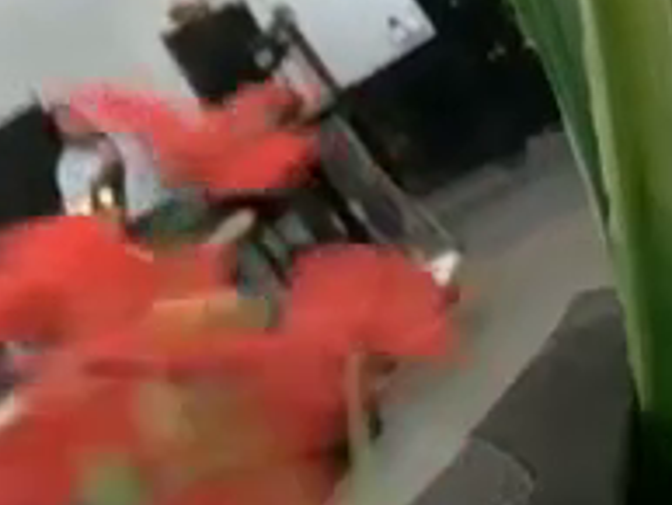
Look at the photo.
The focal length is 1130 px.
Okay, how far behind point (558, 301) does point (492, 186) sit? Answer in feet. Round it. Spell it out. Six feet
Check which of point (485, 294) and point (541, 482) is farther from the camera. Point (485, 294)
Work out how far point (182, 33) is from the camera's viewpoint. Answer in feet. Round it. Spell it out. Fourteen feet
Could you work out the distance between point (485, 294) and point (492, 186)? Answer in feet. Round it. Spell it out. Four feet
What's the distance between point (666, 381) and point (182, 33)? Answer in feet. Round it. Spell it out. Fourteen feet
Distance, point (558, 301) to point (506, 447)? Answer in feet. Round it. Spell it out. Twelve feet
